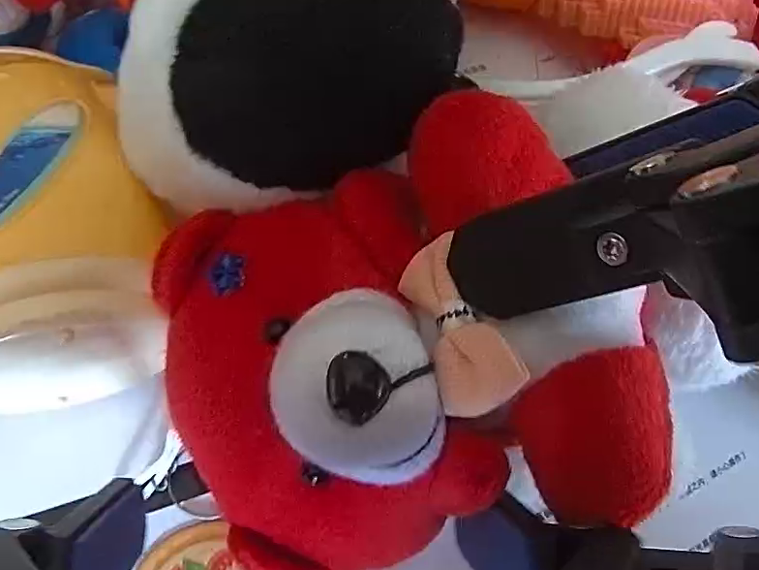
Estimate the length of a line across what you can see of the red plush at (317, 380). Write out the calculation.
Physical span ≈ 7.1 cm
Opposite edges: (256, 211), (385, 566)
Span in pixels = √((385 - 256)² + (566 - 211)²) = 378 px
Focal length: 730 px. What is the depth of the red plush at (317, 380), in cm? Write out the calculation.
Distance = focal length × physical span / span in pixels = 730 × 7.1 / 378 = 13.7 cm
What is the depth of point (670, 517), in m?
0.172
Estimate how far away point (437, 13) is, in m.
0.129
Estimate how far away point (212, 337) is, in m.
0.131
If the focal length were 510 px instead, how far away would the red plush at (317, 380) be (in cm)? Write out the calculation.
Distance = focal length × physical span / span in pixels = 510 × 7.1 / 378 = 9.6 cm
